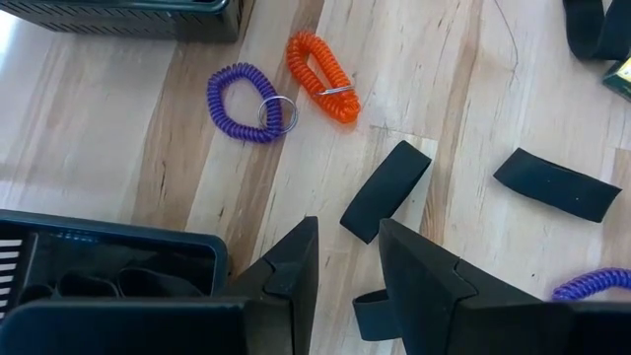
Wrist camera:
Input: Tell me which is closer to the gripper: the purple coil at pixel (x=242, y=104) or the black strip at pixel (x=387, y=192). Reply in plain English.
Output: The black strip is nearer.
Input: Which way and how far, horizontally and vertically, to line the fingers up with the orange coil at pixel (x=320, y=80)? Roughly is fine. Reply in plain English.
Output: Move the gripper 8 millimetres to the left and 46 millimetres up.
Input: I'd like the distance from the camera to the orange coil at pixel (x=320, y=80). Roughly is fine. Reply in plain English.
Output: 194 millimetres, roughly.
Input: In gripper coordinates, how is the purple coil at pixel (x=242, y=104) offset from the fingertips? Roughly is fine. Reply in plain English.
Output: In the end effector's own frame, reaching the purple coil at pixel (x=242, y=104) takes a move of 57 millimetres to the left, 32 millimetres up and 104 millimetres forward.
